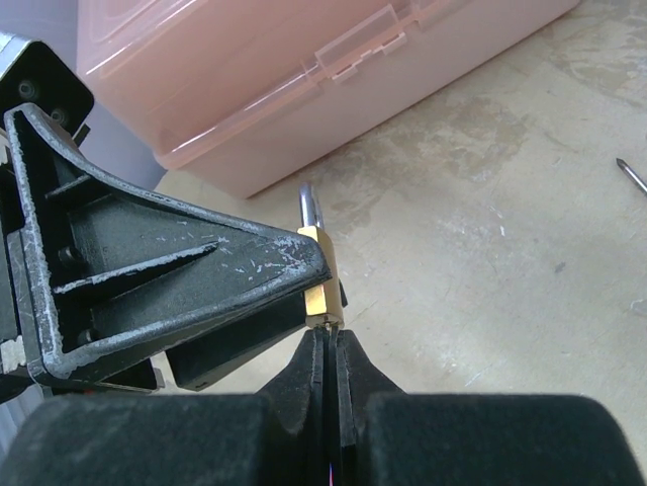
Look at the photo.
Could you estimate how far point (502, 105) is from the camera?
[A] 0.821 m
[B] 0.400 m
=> [B] 0.400 m
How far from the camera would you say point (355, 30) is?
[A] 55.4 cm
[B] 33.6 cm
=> [B] 33.6 cm
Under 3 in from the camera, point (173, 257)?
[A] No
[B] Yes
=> [A] No
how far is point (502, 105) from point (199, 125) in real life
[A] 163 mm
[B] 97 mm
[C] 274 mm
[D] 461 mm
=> [C] 274 mm
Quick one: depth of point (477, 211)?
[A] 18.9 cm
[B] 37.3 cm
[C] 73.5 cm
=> [B] 37.3 cm
